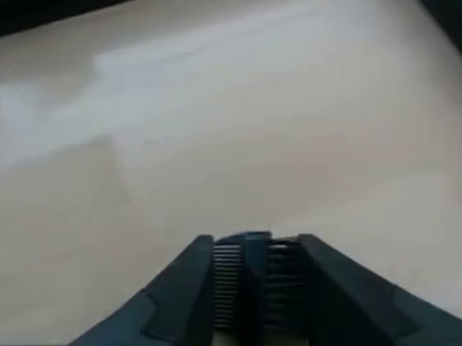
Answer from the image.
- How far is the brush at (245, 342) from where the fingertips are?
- That's about 2.2 cm.
